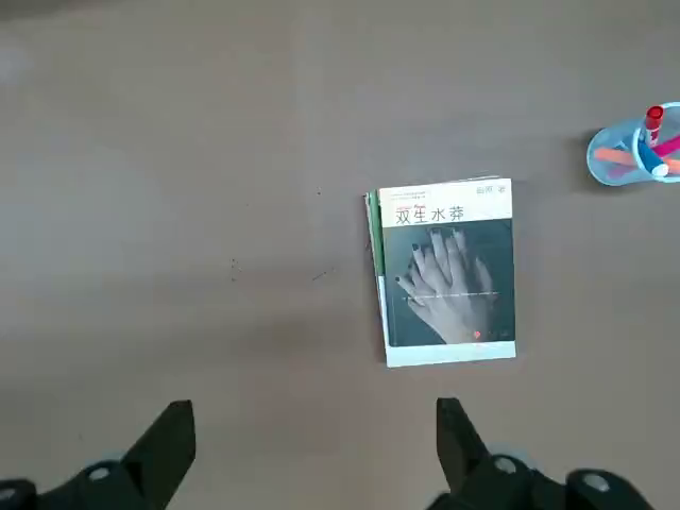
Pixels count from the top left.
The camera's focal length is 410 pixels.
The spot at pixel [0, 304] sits 61 centimeters from the camera.
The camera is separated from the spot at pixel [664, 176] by 48 centimeters.
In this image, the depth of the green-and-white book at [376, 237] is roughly 55 centimeters.
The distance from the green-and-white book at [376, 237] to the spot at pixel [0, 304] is 57 centimeters.
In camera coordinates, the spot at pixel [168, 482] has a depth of 12 centimeters.
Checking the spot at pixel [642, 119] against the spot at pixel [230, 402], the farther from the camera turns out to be the spot at pixel [230, 402].
